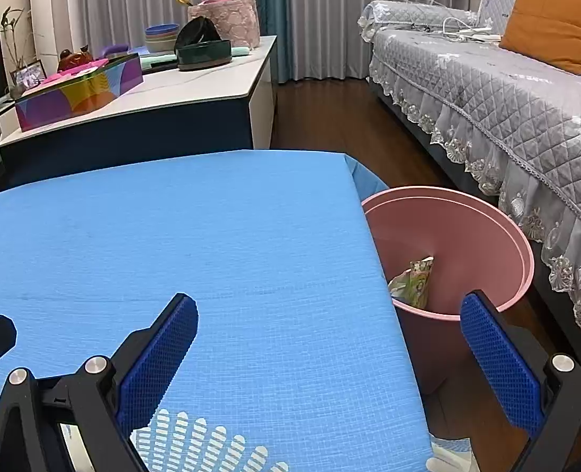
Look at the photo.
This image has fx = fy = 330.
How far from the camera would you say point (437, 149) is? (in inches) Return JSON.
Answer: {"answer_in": 36.5}
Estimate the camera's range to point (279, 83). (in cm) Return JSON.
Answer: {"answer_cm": 210.1}
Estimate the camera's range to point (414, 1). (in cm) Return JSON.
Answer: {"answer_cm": 173.1}
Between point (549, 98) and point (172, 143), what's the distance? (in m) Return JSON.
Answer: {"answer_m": 0.687}
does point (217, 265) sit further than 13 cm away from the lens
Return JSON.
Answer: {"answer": true}
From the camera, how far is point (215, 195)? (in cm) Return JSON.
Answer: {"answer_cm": 42.0}
